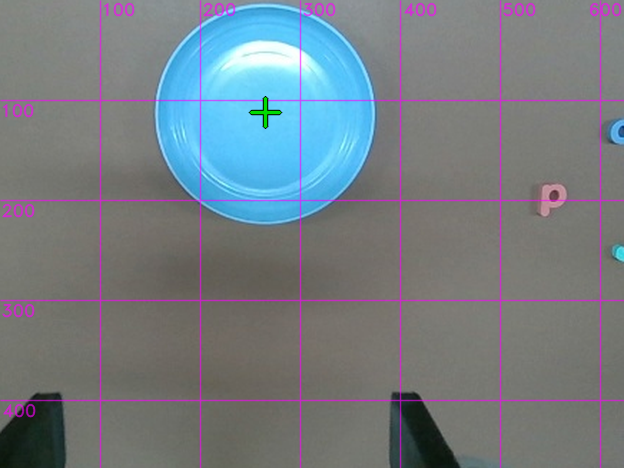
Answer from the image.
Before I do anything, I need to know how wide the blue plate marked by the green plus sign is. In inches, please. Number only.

7.8

